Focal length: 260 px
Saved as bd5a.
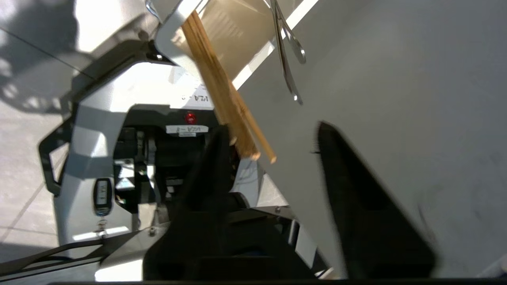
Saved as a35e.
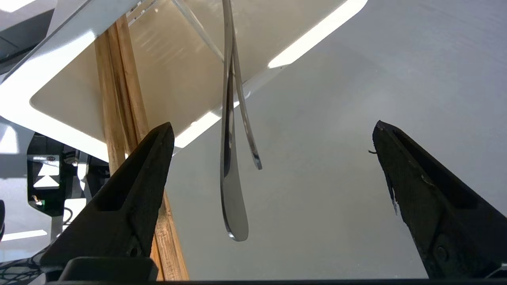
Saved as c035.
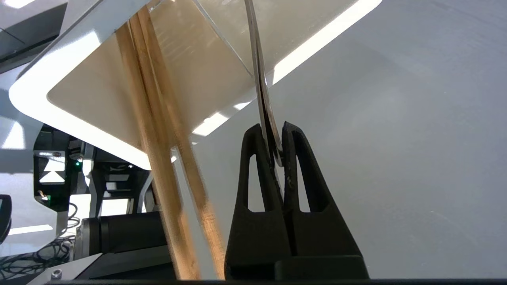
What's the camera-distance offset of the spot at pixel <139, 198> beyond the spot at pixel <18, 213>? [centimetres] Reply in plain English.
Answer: The spot at pixel <139, 198> is farther by 13.8cm.
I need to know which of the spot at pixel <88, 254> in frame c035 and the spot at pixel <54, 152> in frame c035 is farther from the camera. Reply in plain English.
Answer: The spot at pixel <54, 152> in frame c035.
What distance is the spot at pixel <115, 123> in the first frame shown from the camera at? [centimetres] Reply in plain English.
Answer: Approximately 54.5cm.
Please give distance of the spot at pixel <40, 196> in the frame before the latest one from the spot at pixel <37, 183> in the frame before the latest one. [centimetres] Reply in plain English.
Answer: Straight line: 3.4cm.
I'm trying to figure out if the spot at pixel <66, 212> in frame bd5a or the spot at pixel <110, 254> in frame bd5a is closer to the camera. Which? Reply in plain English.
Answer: The spot at pixel <110, 254> in frame bd5a, by the look of it.
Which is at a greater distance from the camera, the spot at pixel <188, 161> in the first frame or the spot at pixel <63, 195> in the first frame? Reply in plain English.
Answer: The spot at pixel <188, 161> in the first frame is farther.
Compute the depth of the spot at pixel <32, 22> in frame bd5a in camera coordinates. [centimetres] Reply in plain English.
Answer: 61.1cm, roughly.
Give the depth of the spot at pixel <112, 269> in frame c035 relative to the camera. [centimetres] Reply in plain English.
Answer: Roughly 32.3cm from the viewpoint.
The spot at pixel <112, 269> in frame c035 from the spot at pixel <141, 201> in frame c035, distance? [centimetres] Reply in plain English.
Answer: They're about 39.0cm apart.
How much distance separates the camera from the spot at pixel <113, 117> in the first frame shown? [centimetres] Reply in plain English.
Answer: Roughly 53.7cm from the viewpoint.
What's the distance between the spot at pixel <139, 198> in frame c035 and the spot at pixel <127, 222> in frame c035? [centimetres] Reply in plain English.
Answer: Straight line: 28.4cm.
